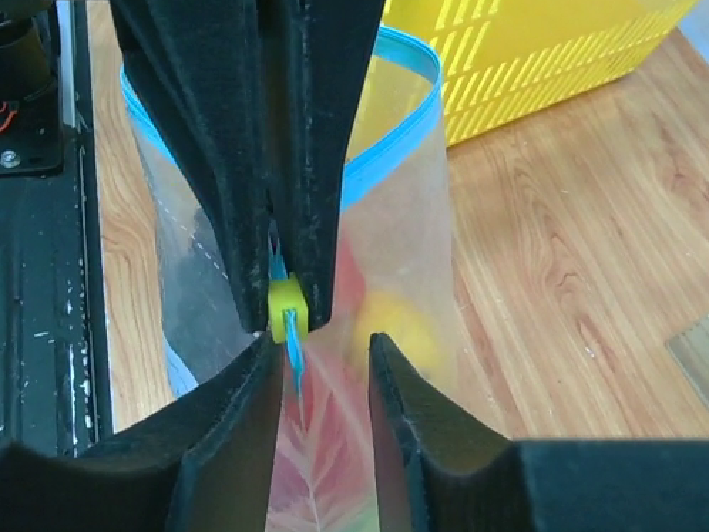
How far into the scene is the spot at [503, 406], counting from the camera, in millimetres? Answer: Around 398 millimeters
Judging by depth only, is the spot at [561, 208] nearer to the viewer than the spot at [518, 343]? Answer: No
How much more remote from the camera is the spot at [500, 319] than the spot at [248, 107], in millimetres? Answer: Around 338 millimeters
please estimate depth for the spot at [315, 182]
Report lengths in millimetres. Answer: Around 109 millimeters
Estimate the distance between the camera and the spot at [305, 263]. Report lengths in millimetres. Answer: Around 118 millimeters
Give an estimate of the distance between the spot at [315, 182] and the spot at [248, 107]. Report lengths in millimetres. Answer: Around 19 millimeters
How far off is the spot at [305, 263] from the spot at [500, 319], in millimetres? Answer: Around 345 millimeters
